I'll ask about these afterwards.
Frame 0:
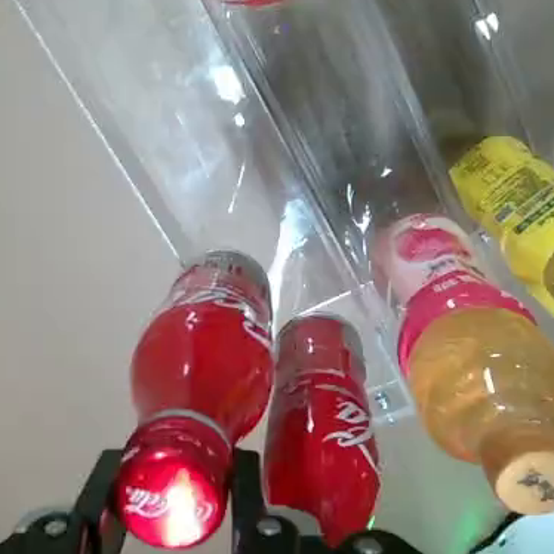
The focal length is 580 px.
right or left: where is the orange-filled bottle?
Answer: right
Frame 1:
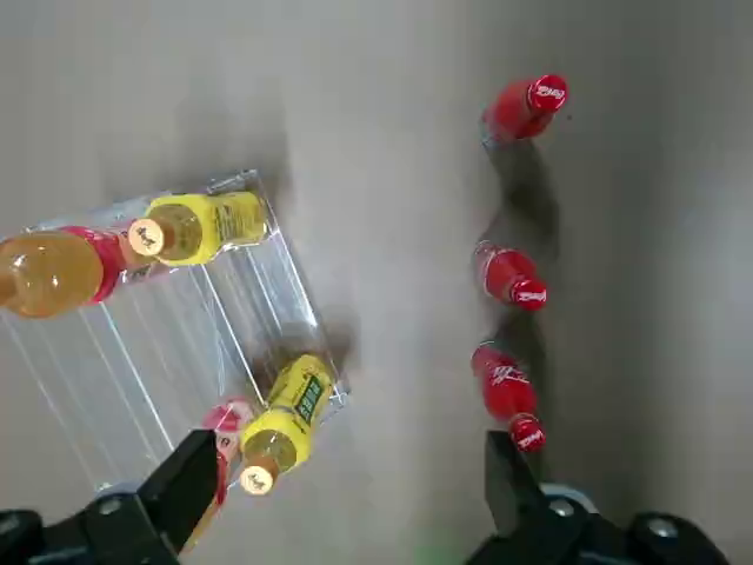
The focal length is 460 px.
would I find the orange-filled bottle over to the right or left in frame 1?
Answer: left
